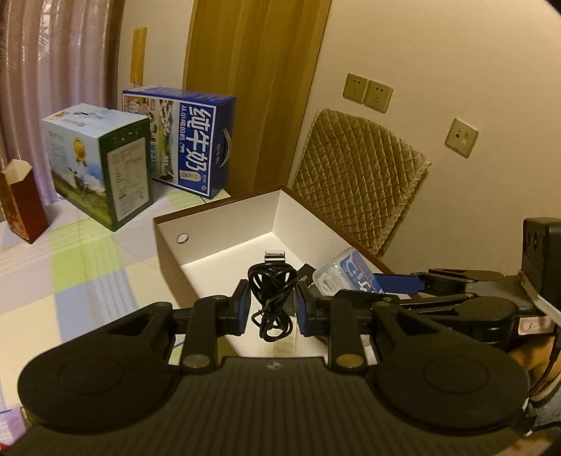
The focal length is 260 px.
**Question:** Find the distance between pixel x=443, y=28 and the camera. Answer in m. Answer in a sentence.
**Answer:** The camera sees pixel x=443, y=28 at a depth of 0.461 m.

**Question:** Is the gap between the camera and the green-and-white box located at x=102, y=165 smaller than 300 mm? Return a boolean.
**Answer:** False

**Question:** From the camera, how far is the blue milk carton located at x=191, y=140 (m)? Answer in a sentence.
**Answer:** The blue milk carton located at x=191, y=140 appears at a camera distance of 0.515 m.

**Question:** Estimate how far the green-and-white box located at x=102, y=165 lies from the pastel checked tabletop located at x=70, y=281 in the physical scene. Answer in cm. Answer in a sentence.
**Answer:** The estimated distance from the green-and-white box located at x=102, y=165 to the pastel checked tabletop located at x=70, y=281 is 20.5 cm.

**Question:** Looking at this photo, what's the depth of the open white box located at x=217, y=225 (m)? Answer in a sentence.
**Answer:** The camera sees the open white box located at x=217, y=225 at a depth of 0.424 m.

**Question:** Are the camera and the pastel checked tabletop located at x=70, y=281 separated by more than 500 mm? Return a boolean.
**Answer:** False

